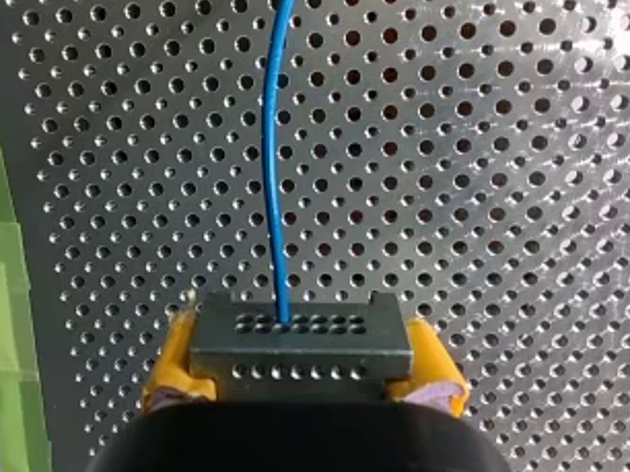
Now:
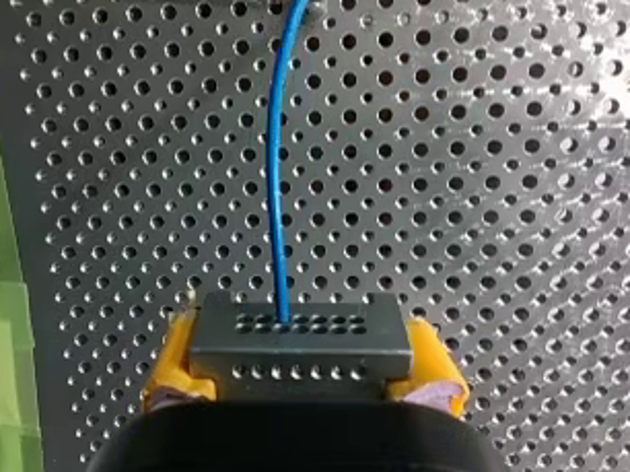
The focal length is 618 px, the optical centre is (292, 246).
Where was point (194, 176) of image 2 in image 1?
[190, 106]
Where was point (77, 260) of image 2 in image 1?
[70, 199]
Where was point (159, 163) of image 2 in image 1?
[153, 93]
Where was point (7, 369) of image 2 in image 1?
[3, 314]
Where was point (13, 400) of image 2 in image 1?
[10, 345]
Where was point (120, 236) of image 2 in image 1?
[114, 172]
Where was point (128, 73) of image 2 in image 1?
out of view
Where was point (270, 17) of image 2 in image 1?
out of view
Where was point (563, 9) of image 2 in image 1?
out of view
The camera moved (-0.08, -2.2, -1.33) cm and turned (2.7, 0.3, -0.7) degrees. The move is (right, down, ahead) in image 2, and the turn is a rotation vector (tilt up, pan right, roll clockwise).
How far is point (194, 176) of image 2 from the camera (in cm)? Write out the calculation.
Same point in image 1: (190, 106)
Lens distortion: small
With the camera's turn undone = (190, 106) rotated by (-2.7, -0.3, 0.7) degrees = (189, 135)
Disparity in y = 135 - 176 = -41 px
Pixels from centre = 135 - 246 = -111 px
Depth = (focal length × move down - pixels from centre × move ahead) / disparity = (618 × (-2.2) - (-111) × (-1.33)) / (-41) = (-1359.6 - 147.63) / (-41) = -1507.23 / (-41) = 36.8 cm
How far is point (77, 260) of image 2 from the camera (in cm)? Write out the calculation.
Same point in image 1: (70, 199)
Lens distortion: small
With the camera's turn undone = (70, 199) rotated by (-2.7, -0.3, 0.7) degrees = (67, 225)
Disparity in y = 225 - 260 = -35 px
Pixels from centre = 225 - 246 = -21 px
Depth = (focal length × move down - pixels from centre × move ahead) / disparity = (618 × (-2.2) - (-21) × (-1.33)) / (-35) = (-1359.6 - 27.93) / (-35) = -1387.53 / (-35) = 39.6 cm
